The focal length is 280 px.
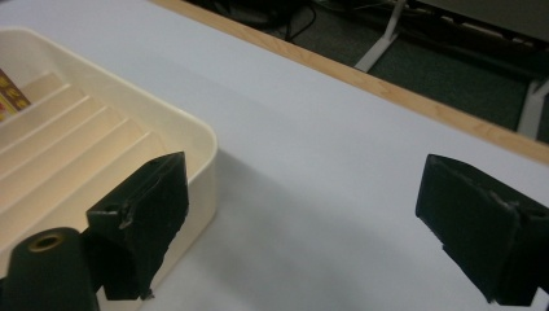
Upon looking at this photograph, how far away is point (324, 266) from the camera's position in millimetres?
222

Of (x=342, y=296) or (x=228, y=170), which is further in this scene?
(x=228, y=170)

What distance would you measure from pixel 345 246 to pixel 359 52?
1407mm

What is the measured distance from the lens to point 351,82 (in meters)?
0.387

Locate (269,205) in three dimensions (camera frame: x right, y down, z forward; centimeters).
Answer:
(-0.4, 4.5, 25.2)

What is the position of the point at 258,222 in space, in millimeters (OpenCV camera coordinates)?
(-13, 58, 242)

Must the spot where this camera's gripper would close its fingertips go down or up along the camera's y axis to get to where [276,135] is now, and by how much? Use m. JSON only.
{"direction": "up", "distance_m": 0.028}

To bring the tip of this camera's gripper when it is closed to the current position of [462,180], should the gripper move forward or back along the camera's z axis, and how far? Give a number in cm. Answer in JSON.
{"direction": "back", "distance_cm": 3.8}

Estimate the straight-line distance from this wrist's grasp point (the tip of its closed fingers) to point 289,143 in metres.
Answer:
0.184

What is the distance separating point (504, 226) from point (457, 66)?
1.760 metres

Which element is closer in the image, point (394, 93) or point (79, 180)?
point (79, 180)

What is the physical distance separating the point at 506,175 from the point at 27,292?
0.363m

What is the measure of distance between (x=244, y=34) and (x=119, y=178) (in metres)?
0.330

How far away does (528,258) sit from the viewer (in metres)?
0.062

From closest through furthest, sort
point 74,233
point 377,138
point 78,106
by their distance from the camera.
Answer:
point 74,233 < point 78,106 < point 377,138

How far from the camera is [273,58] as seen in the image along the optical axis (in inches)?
15.04

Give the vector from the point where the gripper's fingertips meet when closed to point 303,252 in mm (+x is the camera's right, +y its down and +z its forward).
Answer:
(15, 72, 116)

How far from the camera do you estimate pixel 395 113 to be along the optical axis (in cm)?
32.8

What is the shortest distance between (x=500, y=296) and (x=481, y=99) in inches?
63.31

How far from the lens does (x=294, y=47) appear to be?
1.427 feet

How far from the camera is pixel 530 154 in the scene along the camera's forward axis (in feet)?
1.036

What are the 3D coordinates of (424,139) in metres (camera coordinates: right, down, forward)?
(0.164, -0.017, 0.306)

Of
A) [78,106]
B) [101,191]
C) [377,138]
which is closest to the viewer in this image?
[101,191]

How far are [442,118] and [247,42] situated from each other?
27.8cm

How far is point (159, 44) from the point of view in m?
0.394

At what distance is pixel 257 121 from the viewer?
1.024ft

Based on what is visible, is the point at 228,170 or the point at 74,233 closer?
the point at 74,233
